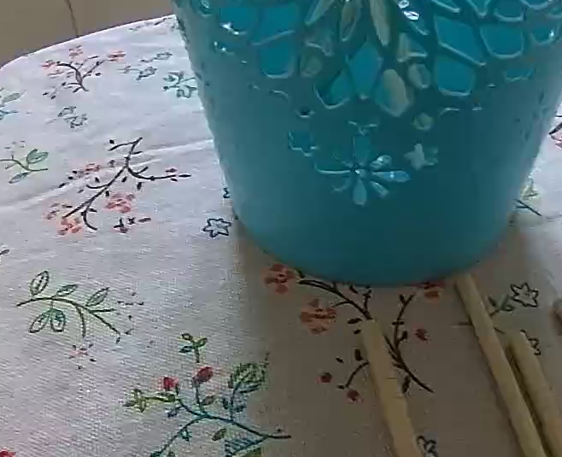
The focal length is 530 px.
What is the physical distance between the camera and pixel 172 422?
0.125 metres

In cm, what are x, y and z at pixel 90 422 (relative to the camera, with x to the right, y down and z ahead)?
(-5.1, 4.9, 12.6)

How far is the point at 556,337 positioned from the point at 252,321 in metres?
0.088

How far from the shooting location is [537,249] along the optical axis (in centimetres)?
15.9

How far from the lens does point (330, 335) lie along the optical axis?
0.142 meters

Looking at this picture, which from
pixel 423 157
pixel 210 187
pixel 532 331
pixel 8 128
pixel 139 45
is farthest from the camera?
pixel 139 45

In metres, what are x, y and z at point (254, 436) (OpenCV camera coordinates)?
(-0.007, 0.050, 0.121)

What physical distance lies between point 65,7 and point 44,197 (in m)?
0.944

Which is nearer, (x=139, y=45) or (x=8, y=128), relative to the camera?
(x=8, y=128)

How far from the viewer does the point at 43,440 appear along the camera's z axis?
0.123 metres

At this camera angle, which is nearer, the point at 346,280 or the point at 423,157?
the point at 423,157

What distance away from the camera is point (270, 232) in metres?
0.156

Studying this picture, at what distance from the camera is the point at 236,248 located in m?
0.168

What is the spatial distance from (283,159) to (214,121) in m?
0.025

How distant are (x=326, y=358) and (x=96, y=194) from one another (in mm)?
111

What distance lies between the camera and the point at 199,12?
0.111 metres

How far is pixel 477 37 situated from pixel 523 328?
87mm

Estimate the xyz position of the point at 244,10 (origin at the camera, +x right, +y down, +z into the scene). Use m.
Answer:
(-0.008, -0.045, 0.101)

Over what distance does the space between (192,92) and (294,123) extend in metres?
0.136

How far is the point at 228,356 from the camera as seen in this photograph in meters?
0.139

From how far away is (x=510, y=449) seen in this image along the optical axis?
112 mm

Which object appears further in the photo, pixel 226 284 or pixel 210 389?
pixel 226 284

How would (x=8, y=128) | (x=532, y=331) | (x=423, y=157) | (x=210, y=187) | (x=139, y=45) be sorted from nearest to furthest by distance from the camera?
1. (x=423, y=157)
2. (x=532, y=331)
3. (x=210, y=187)
4. (x=8, y=128)
5. (x=139, y=45)
